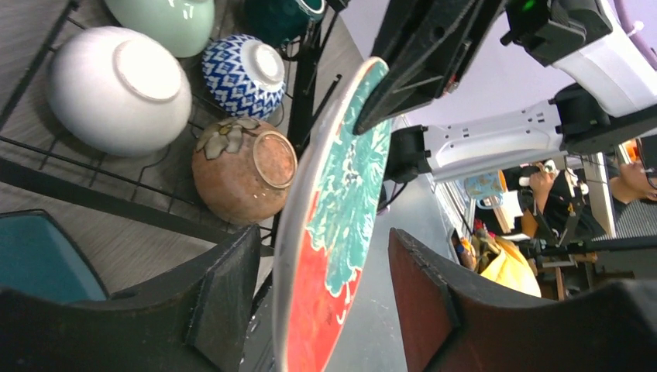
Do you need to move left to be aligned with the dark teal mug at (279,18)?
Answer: Yep
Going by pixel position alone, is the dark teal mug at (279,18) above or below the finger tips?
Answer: Above
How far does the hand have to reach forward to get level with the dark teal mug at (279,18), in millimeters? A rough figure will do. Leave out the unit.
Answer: 388
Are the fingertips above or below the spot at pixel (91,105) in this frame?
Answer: Below
